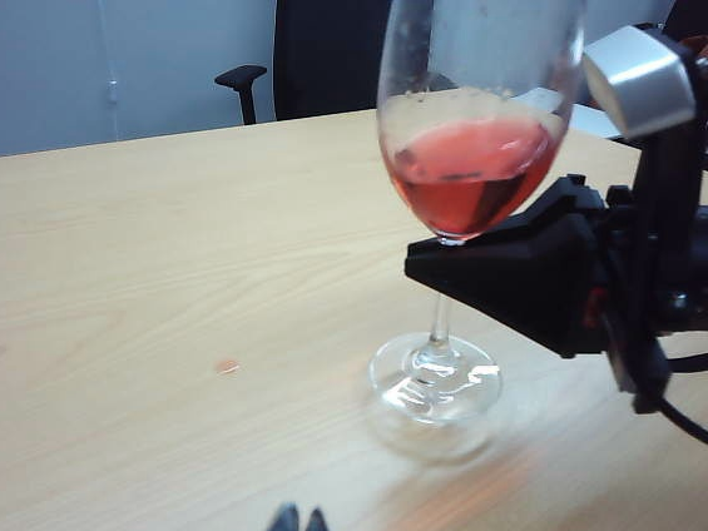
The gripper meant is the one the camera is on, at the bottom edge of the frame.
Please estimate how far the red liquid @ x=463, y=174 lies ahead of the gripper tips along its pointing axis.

0.15 m

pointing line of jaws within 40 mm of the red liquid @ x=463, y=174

nope

